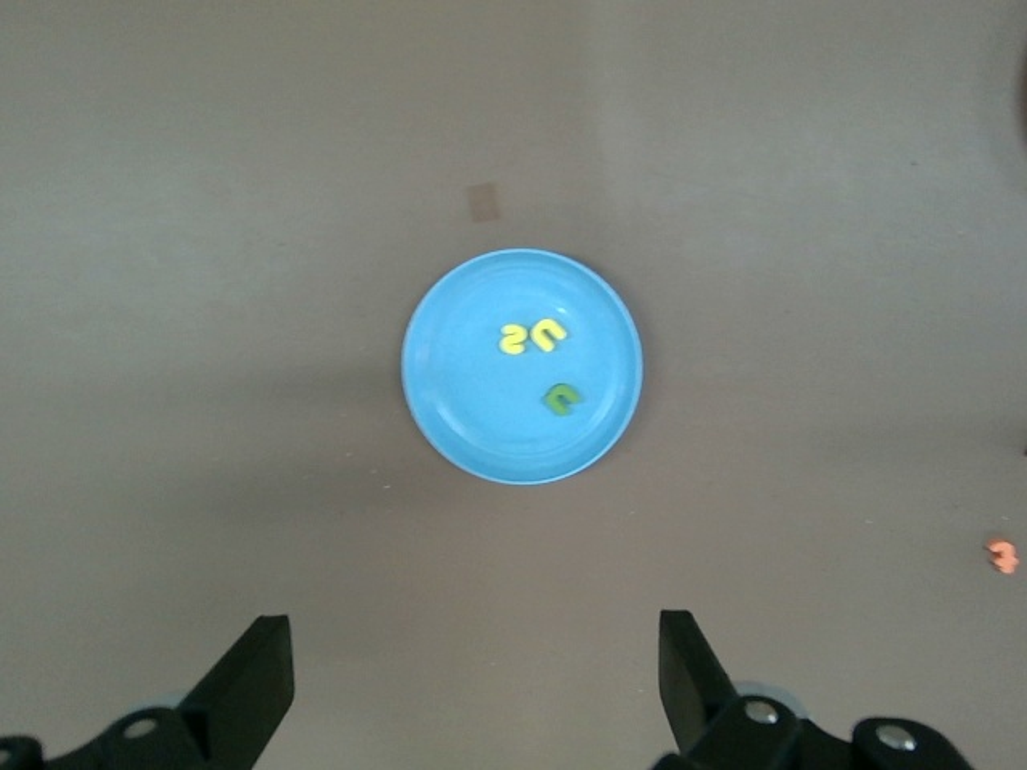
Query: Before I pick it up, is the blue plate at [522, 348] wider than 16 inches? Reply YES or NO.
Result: NO
